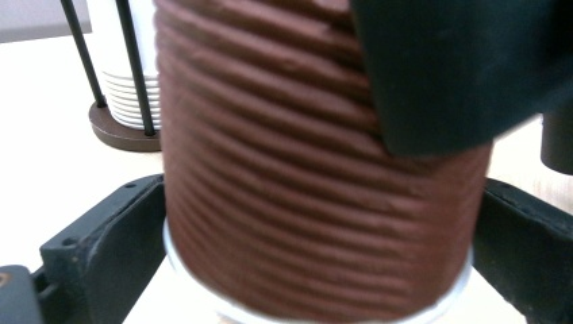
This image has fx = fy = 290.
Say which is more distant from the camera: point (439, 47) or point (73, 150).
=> Of point (439, 47) and point (73, 150), the more distant from the viewpoint is point (73, 150).
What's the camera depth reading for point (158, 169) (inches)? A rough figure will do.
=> The estimated depth of point (158, 169) from the camera is 8 inches.
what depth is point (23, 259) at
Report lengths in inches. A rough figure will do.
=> The z-distance from the camera to point (23, 259) is 6 inches.
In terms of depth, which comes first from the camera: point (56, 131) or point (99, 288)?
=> Between point (56, 131) and point (99, 288), the one more in the foreground is point (99, 288).
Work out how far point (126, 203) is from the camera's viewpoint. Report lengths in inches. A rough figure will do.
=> Measured from the camera, point (126, 203) is 3 inches away.
